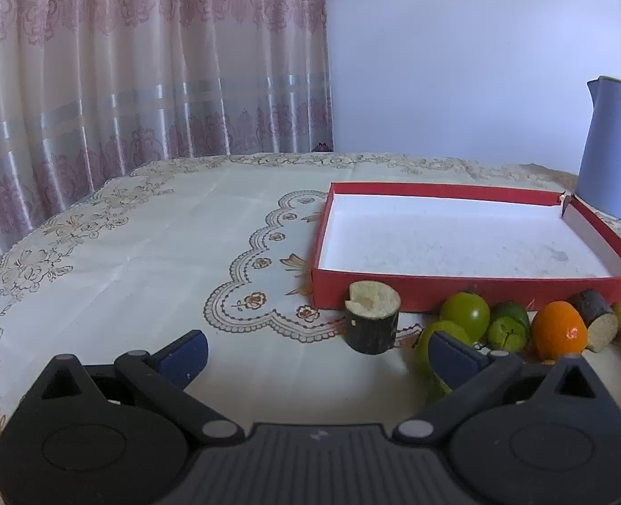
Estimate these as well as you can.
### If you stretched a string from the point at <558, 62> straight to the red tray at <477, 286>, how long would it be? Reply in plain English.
The point at <558, 62> and the red tray at <477, 286> are 104.8 centimetres apart.

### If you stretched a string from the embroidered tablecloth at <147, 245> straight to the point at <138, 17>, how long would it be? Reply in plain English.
The embroidered tablecloth at <147, 245> and the point at <138, 17> are 70.8 centimetres apart.

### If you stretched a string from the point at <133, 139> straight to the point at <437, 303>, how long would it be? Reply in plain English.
The point at <133, 139> and the point at <437, 303> are 86.5 centimetres apart.

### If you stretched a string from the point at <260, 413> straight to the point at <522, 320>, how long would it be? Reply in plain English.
The point at <260, 413> and the point at <522, 320> are 16.9 centimetres apart.

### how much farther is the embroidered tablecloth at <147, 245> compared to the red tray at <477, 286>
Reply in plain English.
The embroidered tablecloth at <147, 245> sits deeper in the scene than the red tray at <477, 286>, by 13.6 centimetres.

